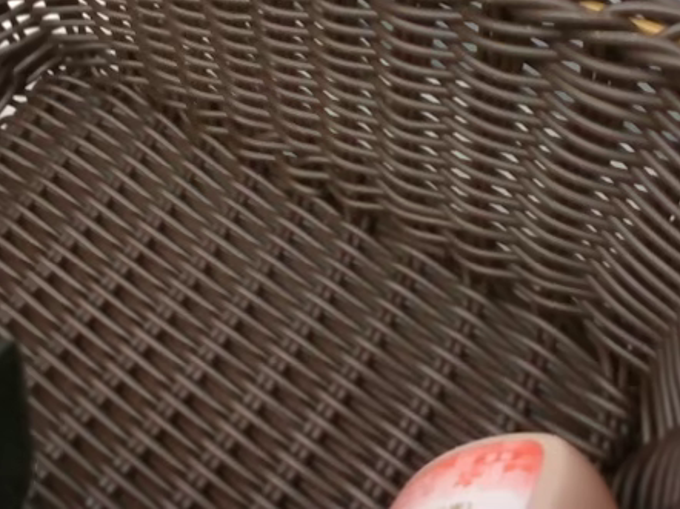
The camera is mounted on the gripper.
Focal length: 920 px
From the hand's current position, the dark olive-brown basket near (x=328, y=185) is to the left.
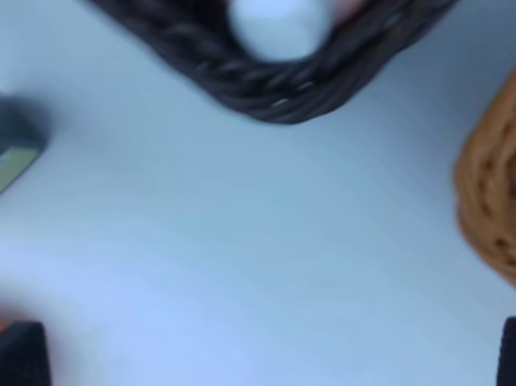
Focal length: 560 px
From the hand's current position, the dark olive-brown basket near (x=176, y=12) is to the left.
